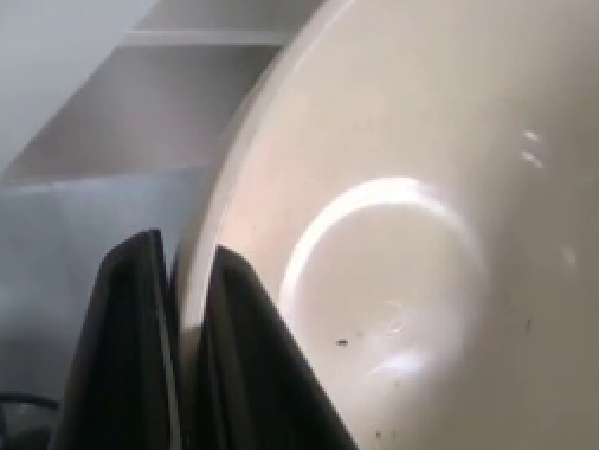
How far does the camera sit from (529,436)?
0.17m

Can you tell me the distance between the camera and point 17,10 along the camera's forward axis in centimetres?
29.3

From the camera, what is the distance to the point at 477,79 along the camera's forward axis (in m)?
0.16

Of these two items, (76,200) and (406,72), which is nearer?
(406,72)

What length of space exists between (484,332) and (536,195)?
0.03 meters

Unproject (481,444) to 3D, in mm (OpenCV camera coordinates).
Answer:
(38, 47, 173)

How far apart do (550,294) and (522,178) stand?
27mm

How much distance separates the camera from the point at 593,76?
0.557 ft

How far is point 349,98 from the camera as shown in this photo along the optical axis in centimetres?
14.8

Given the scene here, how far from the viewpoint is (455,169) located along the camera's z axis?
0.17 metres

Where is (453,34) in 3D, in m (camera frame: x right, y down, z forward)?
(0.026, -0.033, 0.151)

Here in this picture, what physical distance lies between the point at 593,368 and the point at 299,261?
7.0cm

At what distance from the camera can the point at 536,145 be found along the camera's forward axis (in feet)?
0.58

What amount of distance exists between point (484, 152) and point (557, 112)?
0.62 inches

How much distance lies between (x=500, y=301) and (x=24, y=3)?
20.9 centimetres

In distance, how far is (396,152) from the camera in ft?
0.54

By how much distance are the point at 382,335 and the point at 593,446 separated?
1.93 inches

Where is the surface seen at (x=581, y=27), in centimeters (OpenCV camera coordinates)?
(5.0, -3.6, 16.2)

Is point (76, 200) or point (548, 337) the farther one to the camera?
point (76, 200)

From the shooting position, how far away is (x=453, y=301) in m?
0.18
